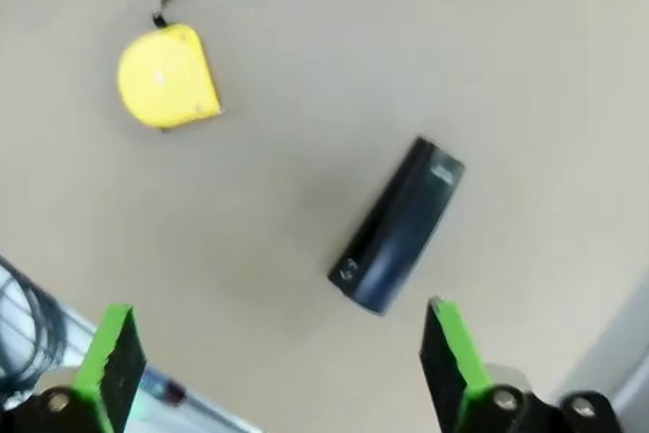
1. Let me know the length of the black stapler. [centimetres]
11.1
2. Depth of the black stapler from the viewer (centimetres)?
32.2
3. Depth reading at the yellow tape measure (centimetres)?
31.9
